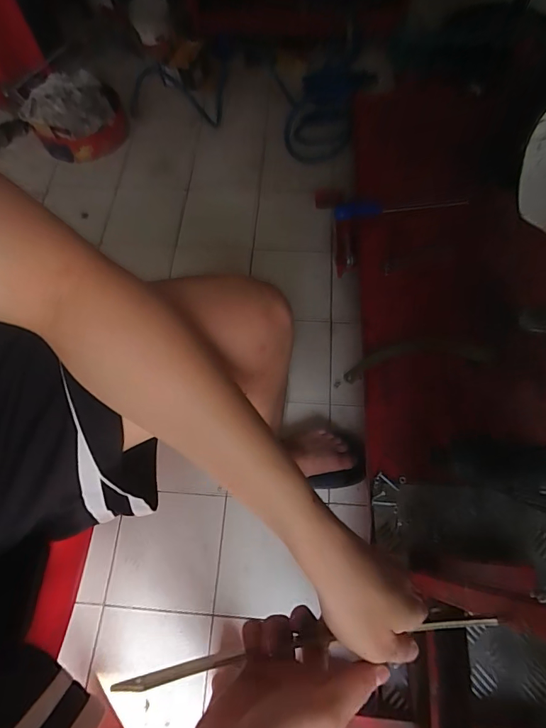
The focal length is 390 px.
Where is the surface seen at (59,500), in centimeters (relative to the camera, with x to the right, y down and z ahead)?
(-19.1, 12.2, 35.4)

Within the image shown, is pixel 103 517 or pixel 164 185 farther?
pixel 164 185

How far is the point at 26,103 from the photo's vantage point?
3.484 ft

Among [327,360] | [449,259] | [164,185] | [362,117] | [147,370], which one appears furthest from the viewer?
[164,185]

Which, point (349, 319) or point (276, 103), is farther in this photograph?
point (276, 103)

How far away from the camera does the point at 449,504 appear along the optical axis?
1.833 ft

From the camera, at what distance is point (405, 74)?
34.17 inches

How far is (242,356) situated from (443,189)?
65.3 cm

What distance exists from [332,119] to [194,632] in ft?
3.952

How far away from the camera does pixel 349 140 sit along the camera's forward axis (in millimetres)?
1001

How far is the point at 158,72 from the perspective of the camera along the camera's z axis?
102.7cm

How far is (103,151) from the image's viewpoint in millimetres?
1060

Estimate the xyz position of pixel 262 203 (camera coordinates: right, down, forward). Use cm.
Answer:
(-2.8, -43.3, 106.4)

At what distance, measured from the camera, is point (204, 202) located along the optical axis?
1052mm

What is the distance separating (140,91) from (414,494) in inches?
48.95

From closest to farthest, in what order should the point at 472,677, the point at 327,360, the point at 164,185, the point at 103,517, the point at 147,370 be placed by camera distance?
the point at 147,370
the point at 103,517
the point at 472,677
the point at 327,360
the point at 164,185

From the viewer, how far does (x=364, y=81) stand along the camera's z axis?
0.990 m

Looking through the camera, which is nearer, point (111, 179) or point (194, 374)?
point (194, 374)

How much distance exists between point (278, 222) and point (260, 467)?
35.36 inches

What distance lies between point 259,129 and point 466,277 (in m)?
0.805

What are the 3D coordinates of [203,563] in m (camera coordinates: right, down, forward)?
(-0.129, 0.371, 0.736)

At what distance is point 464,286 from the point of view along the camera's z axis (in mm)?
663

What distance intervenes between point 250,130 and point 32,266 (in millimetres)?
1116
